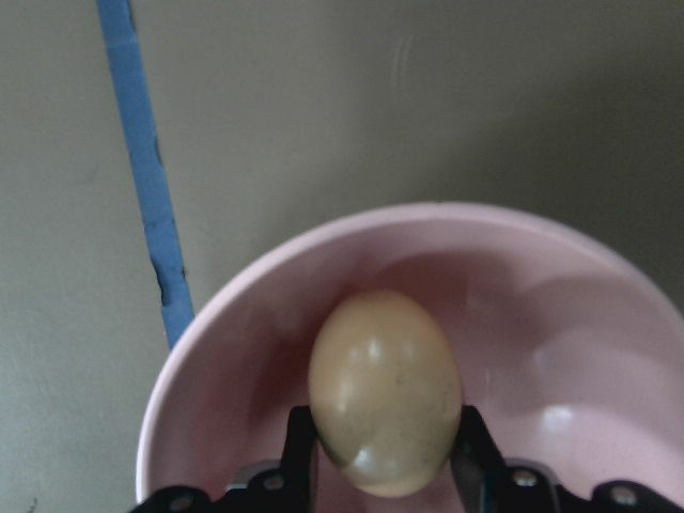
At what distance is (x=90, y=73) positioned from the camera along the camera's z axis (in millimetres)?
147

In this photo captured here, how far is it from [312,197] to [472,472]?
0.294ft

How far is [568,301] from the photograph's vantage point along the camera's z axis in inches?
5.06

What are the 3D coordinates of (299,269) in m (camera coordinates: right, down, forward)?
(-0.012, 0.004, 0.123)

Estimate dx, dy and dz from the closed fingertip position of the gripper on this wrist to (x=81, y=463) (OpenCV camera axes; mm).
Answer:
(-104, 14, 10)

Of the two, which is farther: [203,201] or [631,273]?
[203,201]

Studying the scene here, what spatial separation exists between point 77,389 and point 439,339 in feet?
0.399

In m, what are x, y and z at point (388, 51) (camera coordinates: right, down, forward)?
(0.012, -0.061, 0.147)

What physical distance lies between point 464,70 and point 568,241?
0.219 ft

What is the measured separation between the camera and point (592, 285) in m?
0.119

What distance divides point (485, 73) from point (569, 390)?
97 millimetres

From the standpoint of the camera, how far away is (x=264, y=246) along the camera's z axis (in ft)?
0.510

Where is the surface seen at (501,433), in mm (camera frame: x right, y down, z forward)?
(50, 57, 158)

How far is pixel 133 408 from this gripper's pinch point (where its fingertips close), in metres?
0.085

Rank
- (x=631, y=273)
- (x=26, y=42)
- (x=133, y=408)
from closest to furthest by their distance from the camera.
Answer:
(x=631, y=273), (x=26, y=42), (x=133, y=408)

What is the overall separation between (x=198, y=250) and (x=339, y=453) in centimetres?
7.4

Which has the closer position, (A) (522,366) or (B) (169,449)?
(B) (169,449)

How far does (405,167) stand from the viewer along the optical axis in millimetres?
152

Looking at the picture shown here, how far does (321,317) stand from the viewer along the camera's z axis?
146 millimetres

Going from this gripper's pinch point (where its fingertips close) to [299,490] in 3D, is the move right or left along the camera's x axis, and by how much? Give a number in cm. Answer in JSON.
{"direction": "left", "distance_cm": 2.2}

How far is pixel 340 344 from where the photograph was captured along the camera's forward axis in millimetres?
137

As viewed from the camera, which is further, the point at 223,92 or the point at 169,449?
the point at 223,92

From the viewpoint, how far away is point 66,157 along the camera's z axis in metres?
0.152

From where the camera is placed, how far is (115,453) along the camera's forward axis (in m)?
0.170

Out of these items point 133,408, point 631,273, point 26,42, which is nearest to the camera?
point 631,273

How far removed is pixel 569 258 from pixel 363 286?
2.15 inches
